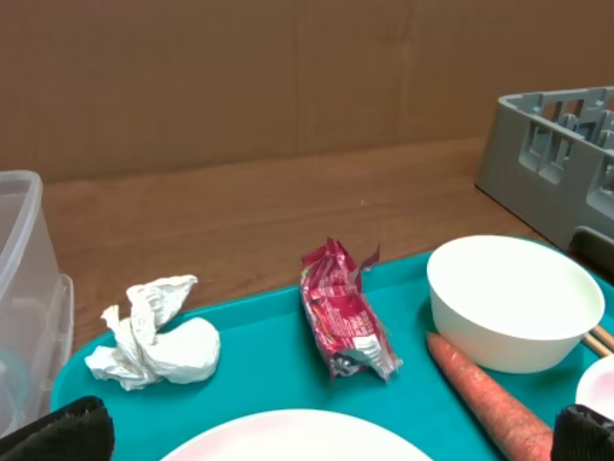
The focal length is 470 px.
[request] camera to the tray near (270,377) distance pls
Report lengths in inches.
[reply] around 12.3in
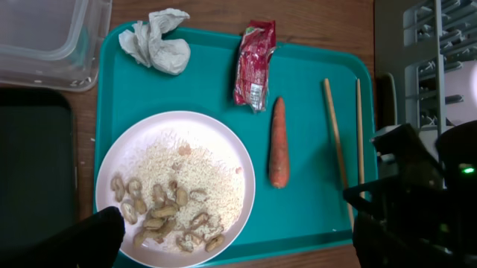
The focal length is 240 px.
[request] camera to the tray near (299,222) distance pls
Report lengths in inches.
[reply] around 14.1in
